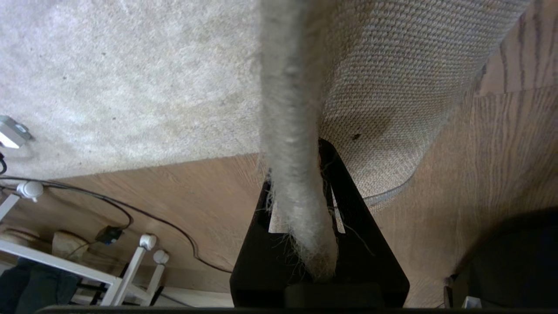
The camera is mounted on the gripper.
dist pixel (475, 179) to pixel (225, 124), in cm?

40.9 centimetres

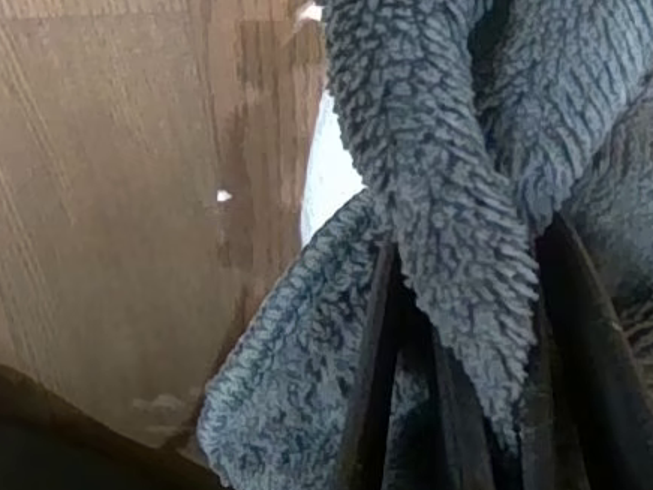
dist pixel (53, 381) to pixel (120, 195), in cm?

13.3 centimetres

